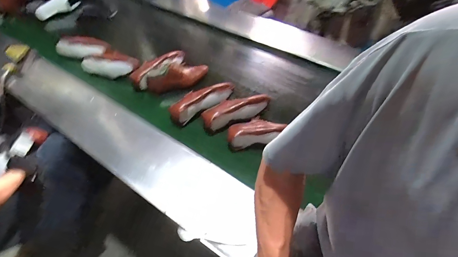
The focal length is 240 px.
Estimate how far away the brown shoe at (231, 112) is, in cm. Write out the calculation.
Edges: (203, 124), (269, 97)
Real size across the view ≈ 28.4 cm
Size in pixels = sqrt((269 - 203)^2 + (124 - 97)^2) = 71 px
Distance = focal length * real size / size in pixels = 240 * 28.4 / 71 = 96.0 cm
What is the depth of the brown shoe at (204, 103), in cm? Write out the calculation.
Edges: (171, 119), (230, 82)
Real size across the view ≈ 28.0 cm
Size in pixels = sqrt((230 - 171)^2 + (119 - 82)^2) = 70 px
Distance = focal length * real size / size in pixels = 240 * 28.0 / 70 = 96.0 cm
